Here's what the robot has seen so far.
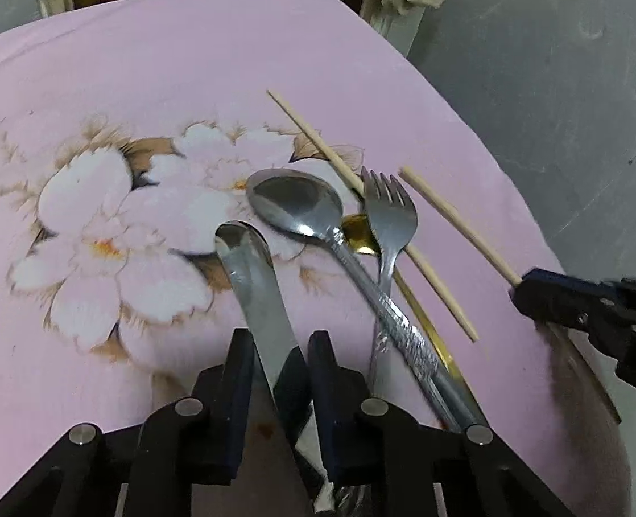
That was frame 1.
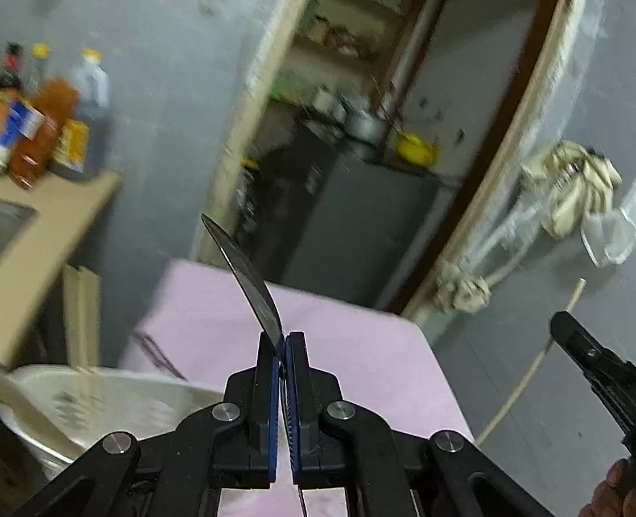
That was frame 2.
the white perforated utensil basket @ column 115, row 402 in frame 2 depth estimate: 0.198 m
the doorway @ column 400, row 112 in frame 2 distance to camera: 1.739 m
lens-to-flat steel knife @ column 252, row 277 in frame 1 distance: 0.132 m
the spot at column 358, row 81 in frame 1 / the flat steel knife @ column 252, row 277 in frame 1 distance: 0.181 m
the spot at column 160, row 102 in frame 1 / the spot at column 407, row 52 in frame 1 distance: 0.834 m
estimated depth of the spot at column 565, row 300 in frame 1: 0.131 m
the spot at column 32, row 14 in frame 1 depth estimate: 0.338 m
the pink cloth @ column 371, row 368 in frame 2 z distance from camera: 0.489 m
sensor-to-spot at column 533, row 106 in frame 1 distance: 0.540 m
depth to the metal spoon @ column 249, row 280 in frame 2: 0.106 m
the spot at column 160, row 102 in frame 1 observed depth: 0.177 m
